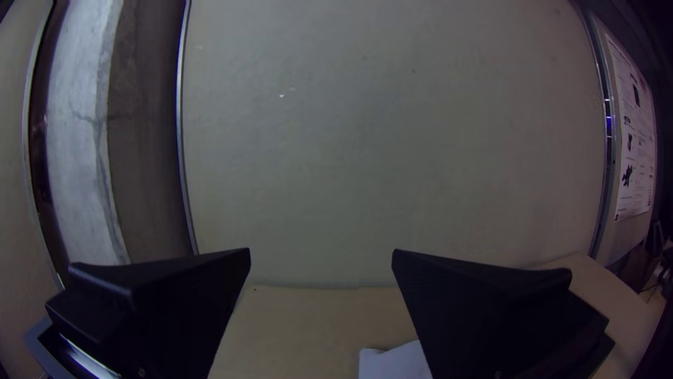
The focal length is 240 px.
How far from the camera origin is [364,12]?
47.6 centimetres

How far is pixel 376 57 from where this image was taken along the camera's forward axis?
49.9 centimetres

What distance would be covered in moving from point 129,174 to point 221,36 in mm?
425

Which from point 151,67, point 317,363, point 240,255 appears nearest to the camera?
point 240,255

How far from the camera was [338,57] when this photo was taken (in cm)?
50.6

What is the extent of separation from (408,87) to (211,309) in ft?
1.88

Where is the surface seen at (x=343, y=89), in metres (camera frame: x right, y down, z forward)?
(0.052, -0.236, 0.519)

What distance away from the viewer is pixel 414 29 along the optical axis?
473 mm

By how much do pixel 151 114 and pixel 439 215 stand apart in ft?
2.51

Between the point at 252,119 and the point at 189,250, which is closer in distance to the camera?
the point at 252,119

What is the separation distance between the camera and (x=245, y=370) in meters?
0.33

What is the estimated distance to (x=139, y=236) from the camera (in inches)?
17.53

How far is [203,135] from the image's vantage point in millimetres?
566

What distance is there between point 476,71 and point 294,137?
1.656 ft

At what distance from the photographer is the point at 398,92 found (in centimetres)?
50.9

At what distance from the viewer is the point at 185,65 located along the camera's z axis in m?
0.53

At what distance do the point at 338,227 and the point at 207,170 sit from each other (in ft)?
1.20

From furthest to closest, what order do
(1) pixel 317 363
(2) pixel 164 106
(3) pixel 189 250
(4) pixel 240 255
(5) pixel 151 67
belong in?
1. (3) pixel 189 250
2. (2) pixel 164 106
3. (5) pixel 151 67
4. (1) pixel 317 363
5. (4) pixel 240 255

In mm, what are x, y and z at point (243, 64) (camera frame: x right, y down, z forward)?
(-195, -322, 525)

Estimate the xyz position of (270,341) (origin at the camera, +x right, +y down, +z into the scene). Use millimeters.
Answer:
(-100, 297, 411)

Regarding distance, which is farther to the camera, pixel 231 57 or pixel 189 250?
pixel 189 250

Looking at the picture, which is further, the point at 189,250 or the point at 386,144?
the point at 189,250

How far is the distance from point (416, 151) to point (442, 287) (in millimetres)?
511
